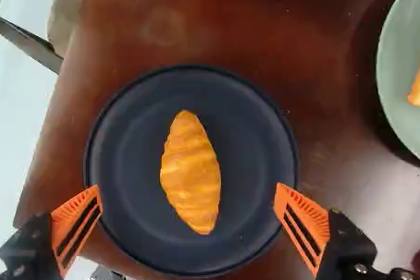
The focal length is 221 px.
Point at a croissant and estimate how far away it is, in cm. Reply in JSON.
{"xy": [189, 174], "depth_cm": 23.1}
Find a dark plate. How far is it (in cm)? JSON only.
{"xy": [239, 243], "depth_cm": 27.1}
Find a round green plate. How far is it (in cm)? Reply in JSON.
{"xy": [400, 83], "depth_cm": 24.0}
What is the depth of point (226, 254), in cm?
27.2
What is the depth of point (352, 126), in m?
0.258
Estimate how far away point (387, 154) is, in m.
0.258
